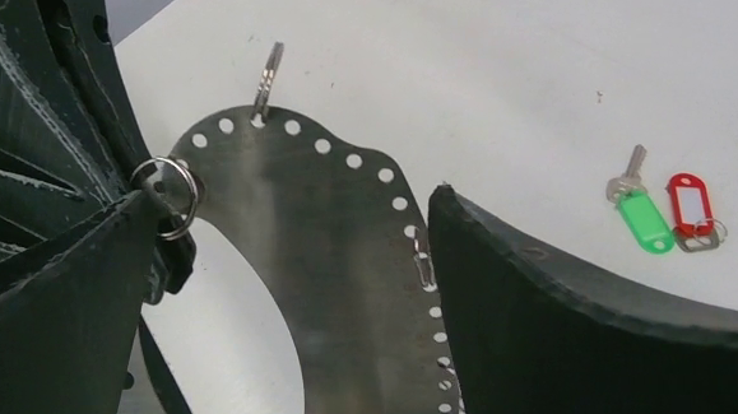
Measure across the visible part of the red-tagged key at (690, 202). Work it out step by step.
Physical size ≈ 5.5 cm
Endpoints: (684, 174), (700, 249)
Size in pixels = sqrt((700 - 684)^2 + (249 - 174)^2) = 77 px
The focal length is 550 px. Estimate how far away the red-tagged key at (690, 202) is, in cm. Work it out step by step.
Depth = focal length * physical size / size in pixels = 550 * 5.5 / 77 = 39.3 cm
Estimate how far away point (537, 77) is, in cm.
47.9
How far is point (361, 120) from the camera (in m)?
0.52
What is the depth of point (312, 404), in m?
0.17
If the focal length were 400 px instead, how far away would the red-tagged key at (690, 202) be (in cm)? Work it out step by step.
Depth = focal length * physical size / size in pixels = 400 * 5.5 / 77 = 28.6 cm
